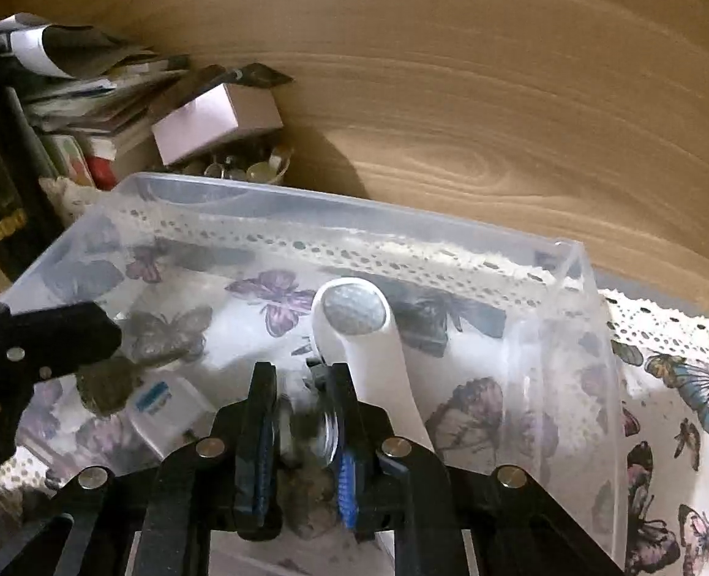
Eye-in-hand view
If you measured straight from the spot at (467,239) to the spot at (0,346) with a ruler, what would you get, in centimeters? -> 20.6 centimeters
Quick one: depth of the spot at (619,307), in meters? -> 0.222 meters
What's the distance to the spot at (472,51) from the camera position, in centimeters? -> 20.9 centimeters
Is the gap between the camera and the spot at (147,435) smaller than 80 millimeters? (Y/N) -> N
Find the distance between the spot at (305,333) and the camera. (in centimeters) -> 21.1 centimeters
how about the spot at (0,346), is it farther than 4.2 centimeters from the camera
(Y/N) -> Y
